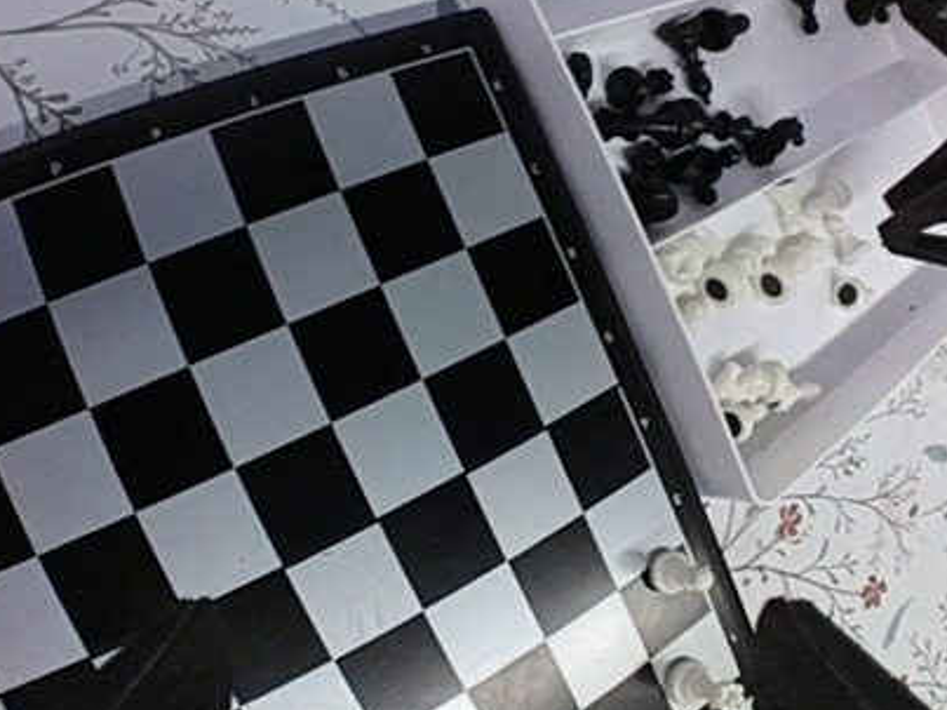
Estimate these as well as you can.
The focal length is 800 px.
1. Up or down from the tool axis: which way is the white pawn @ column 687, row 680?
down
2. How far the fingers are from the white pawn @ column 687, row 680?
~0.200 metres
